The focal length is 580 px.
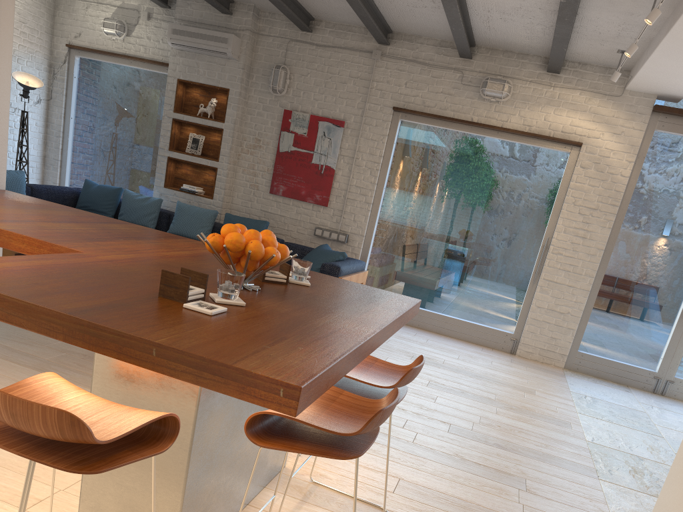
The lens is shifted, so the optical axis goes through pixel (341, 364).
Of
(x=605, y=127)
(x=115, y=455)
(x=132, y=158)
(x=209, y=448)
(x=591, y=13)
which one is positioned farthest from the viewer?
(x=132, y=158)

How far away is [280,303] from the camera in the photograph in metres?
2.03

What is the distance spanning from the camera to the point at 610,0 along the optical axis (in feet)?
13.8

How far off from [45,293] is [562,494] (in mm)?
2821

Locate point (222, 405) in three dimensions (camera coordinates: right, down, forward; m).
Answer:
(-0.39, 0.13, 1.90)

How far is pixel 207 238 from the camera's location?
2.03 m

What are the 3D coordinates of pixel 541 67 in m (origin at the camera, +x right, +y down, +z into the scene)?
(2.03, -3.01, 5.89)

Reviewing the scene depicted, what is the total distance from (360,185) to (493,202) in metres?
1.50

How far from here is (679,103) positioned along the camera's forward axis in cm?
613

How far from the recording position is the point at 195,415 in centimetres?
174

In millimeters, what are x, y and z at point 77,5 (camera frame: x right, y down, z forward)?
(-3250, -4421, 7163)

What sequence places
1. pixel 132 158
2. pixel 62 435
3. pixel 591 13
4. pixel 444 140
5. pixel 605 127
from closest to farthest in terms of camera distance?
pixel 62 435, pixel 591 13, pixel 605 127, pixel 444 140, pixel 132 158

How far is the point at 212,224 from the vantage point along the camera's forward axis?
22.0 feet

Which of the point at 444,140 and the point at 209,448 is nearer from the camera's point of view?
the point at 209,448

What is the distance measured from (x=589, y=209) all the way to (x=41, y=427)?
19.8 feet

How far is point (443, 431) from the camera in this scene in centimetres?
380

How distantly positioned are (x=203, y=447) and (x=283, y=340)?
0.51 m

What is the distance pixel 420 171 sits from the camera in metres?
6.54

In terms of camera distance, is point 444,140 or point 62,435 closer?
point 62,435

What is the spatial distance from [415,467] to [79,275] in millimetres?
2036

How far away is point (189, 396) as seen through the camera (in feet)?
5.67

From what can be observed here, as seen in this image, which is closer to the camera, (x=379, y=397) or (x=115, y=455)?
(x=115, y=455)

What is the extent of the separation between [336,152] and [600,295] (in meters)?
3.33
